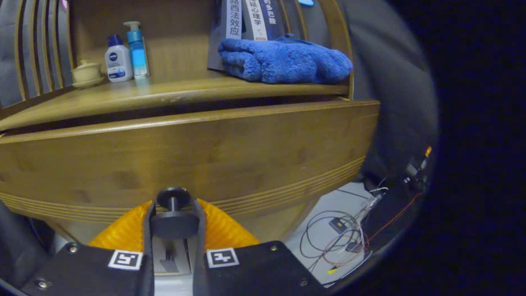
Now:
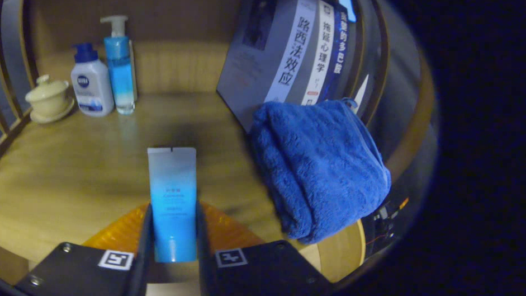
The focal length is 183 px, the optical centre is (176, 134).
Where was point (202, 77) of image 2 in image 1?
[194, 60]
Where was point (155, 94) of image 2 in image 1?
[162, 74]
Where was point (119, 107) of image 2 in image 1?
[136, 75]
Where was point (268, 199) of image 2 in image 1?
[236, 78]
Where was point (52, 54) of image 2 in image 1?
[89, 50]
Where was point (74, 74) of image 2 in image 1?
[107, 53]
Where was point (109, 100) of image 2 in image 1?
[130, 69]
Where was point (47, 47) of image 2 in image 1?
[86, 45]
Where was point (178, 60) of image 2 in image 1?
[175, 49]
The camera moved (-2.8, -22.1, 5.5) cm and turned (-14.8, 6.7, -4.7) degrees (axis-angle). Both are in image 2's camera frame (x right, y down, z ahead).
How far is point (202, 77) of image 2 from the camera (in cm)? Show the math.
Same point in image 1: (194, 60)
Lens distortion: too large to triangulate
Estimated depth ~ 34.6 cm
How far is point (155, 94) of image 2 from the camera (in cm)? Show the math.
Same point in image 1: (162, 74)
Lens distortion: too large to triangulate
Estimated depth ~ 35.0 cm
